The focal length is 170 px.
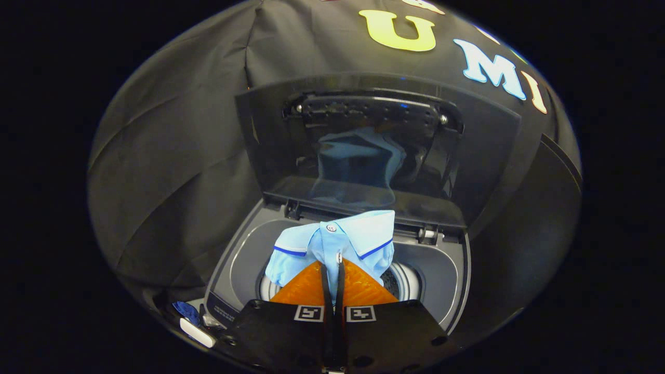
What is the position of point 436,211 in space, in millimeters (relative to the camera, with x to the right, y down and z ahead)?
(138, 28, 208)

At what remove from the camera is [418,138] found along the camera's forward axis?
158 millimetres

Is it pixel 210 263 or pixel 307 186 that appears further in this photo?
pixel 210 263

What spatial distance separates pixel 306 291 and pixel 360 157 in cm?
17.1

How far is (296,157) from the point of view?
23.0 cm

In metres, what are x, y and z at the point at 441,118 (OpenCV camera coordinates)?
(0.107, -0.090, 0.135)

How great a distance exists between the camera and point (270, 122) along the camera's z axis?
0.638ft

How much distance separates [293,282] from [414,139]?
0.608ft

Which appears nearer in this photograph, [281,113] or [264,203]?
[281,113]

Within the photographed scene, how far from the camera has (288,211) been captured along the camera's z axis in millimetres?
279

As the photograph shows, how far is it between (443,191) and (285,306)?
0.215m

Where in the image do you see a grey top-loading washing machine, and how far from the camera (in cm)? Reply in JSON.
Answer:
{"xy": [244, 259], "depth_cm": 21.9}

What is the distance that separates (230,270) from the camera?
18.9cm

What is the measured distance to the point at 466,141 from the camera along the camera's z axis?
0.461ft

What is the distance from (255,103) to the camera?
17.1 centimetres

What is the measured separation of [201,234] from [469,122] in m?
0.787

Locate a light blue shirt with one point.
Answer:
(340, 242)

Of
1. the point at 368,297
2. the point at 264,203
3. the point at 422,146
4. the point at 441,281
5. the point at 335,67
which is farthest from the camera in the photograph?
the point at 335,67

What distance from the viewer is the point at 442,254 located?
0.198 meters
